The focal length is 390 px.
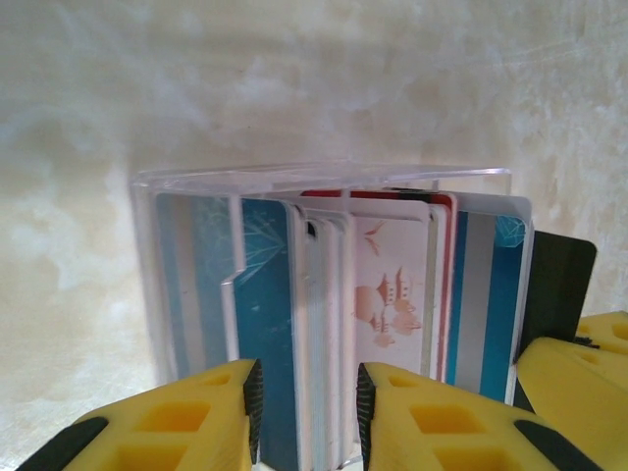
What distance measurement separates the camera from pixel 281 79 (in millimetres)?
152

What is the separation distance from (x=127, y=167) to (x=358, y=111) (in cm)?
10.2

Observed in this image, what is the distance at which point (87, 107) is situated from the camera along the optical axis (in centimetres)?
11.8

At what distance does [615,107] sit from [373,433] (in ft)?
1.227

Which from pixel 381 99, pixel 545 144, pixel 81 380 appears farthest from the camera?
pixel 545 144

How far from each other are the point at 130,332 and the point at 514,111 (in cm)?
24.7

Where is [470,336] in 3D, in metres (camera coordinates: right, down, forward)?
(0.054, 0.032, 0.127)

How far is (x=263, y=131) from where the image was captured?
0.152 meters

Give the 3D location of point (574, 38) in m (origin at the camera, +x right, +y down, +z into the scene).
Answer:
(0.184, -0.138, 0.263)

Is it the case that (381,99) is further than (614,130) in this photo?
No

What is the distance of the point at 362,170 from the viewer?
0.183 metres

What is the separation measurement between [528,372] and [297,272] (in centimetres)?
7.8

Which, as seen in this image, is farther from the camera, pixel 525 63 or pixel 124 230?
pixel 525 63

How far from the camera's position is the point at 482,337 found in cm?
12.6

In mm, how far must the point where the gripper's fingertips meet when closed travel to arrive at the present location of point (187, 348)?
65

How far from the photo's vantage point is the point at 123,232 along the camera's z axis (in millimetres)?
131

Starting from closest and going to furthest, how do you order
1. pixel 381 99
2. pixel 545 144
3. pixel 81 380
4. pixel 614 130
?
pixel 81 380
pixel 381 99
pixel 545 144
pixel 614 130

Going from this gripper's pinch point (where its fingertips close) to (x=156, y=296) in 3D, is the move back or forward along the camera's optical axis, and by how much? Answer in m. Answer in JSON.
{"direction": "forward", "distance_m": 0.048}

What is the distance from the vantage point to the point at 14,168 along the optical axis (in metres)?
0.111

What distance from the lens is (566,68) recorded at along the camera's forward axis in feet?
0.869

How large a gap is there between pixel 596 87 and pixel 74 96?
1.148ft

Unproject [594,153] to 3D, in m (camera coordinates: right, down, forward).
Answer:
(0.235, -0.070, 0.312)

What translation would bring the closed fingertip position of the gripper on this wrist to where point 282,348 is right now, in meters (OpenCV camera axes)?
(-0.008, -0.004, 0.012)

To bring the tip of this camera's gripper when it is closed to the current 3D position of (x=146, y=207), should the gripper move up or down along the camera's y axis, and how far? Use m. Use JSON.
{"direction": "up", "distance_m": 0.045}

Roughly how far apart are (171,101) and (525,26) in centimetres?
22.0

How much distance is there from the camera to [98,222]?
12.6 centimetres

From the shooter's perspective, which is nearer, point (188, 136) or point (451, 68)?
point (188, 136)
